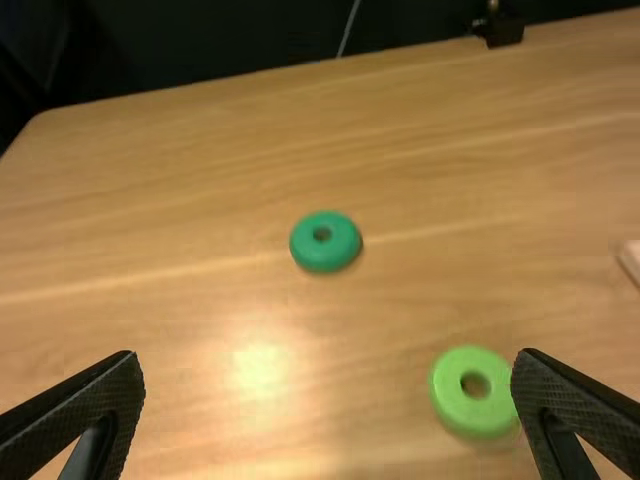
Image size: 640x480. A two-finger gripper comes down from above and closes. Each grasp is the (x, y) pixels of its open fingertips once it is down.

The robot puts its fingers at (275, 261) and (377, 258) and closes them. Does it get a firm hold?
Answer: Yes

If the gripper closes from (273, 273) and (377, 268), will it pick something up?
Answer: No

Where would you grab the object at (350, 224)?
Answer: [[279, 256], [372, 238]]

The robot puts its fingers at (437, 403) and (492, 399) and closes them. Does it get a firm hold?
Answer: No

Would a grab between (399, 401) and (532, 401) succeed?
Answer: Yes

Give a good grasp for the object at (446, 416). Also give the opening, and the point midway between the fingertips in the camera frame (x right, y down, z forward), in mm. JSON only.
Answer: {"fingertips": [[411, 390], [520, 401]], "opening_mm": 64, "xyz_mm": [86, 96, 237]}

